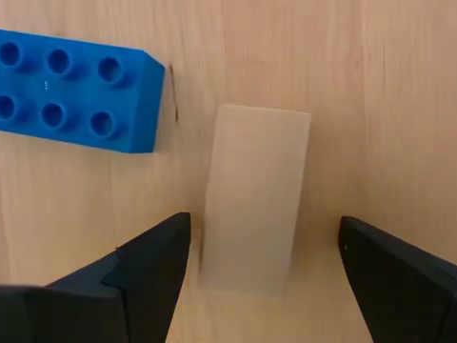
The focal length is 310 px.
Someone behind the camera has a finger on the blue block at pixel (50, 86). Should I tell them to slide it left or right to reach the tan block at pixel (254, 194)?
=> right
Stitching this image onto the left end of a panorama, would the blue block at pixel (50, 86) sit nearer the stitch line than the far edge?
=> no
